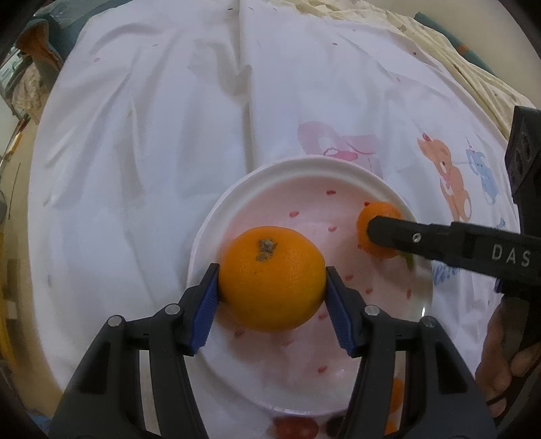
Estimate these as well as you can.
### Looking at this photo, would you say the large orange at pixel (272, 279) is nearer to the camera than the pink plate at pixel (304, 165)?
Yep.

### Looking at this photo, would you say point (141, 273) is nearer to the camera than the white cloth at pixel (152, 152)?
Yep.

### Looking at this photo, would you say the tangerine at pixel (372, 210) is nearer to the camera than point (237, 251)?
Nope.

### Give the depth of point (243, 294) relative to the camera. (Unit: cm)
9.2cm.

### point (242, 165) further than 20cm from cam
Nope.

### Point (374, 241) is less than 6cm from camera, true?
Nope.

